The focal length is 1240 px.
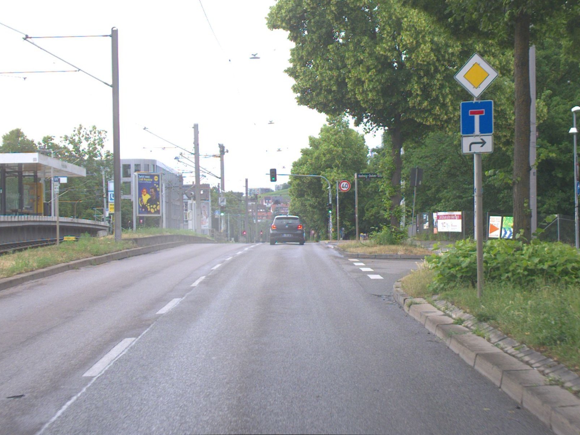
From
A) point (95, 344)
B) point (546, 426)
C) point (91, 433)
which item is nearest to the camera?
point (91, 433)

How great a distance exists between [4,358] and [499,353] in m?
4.74

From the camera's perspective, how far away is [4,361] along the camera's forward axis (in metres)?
11.7

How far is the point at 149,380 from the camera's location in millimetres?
10227

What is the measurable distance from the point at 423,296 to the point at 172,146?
61.4 metres

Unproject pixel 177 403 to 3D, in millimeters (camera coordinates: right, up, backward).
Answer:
(-835, -1369, -9198)

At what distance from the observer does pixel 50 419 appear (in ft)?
27.9

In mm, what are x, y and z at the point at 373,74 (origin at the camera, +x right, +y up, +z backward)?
(2506, 4247, -37120)

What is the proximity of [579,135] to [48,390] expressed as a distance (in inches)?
1938

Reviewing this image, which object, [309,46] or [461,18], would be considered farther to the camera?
[309,46]

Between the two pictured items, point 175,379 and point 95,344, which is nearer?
point 175,379

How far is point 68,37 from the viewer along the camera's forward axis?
139 feet

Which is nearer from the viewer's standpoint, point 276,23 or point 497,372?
point 497,372

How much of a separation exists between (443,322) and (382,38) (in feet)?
81.3

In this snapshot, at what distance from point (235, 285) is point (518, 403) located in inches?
546

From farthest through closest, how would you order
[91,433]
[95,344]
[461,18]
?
1. [461,18]
2. [95,344]
3. [91,433]

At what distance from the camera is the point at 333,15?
39.1 m

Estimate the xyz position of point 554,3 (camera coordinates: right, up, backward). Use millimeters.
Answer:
(3494, 2816, -16453)

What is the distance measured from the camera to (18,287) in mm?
22039

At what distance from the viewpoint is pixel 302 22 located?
3885 cm

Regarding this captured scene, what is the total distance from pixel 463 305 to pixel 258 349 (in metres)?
3.98

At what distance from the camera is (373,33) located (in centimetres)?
3807

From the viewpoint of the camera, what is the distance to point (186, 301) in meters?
18.8
